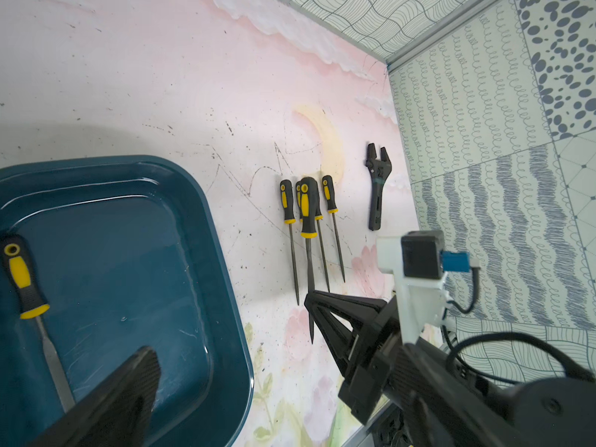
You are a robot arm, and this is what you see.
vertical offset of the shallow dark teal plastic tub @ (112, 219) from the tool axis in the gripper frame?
down 24mm
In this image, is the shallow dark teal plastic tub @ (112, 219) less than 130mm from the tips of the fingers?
nope
